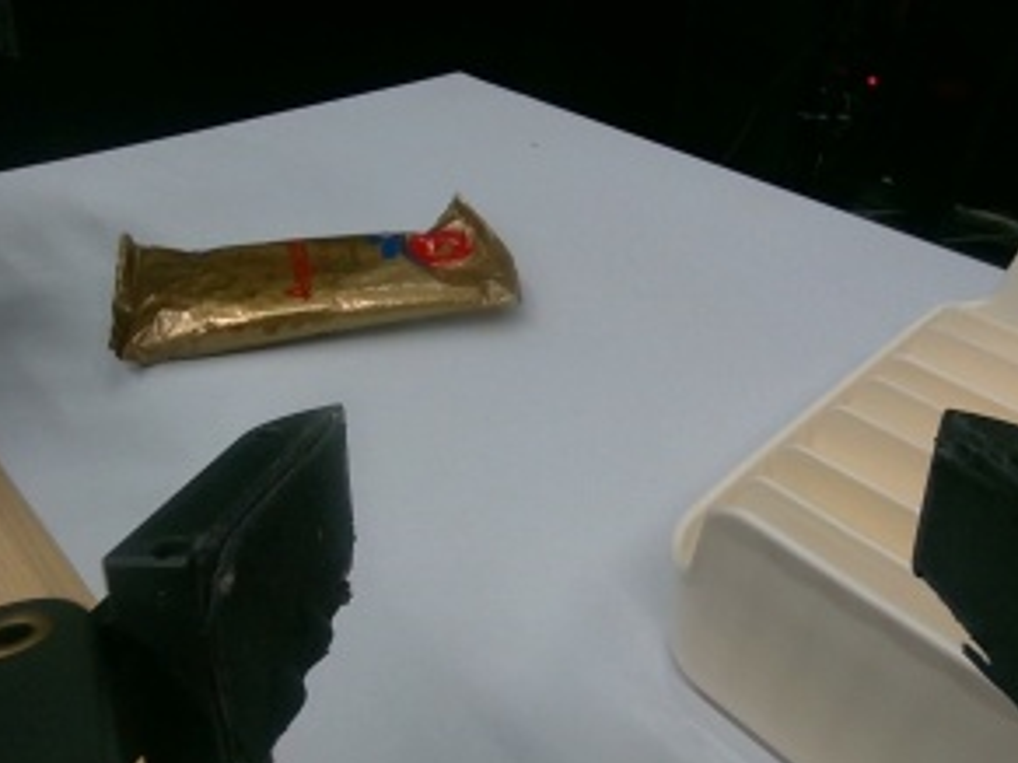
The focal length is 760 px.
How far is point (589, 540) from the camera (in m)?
0.286
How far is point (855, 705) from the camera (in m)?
0.179
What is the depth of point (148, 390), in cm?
34.2
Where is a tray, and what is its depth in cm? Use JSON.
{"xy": [900, 509], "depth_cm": 22.4}
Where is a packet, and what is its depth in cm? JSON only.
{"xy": [316, 274], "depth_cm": 37.6}
